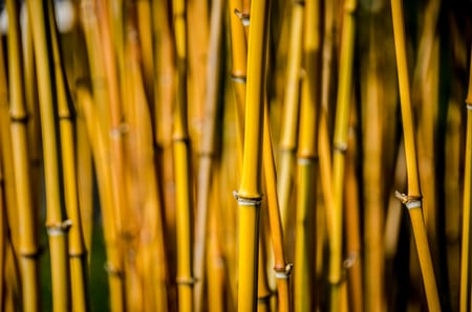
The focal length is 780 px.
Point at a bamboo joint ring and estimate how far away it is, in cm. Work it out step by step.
Location: (248, 200)
Endpoints: (234, 197), (260, 202)
Apparent span = sqrt((260 - 234)^2 + (202 - 197)^2) = 26 px
Real span ≈ 2.8 cm
Distance from the camera = focal length * real span / apparent span = 780 * 2.8 / 26 = 84.0 cm
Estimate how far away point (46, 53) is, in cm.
84.2
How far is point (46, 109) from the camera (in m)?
0.85
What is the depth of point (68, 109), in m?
0.92
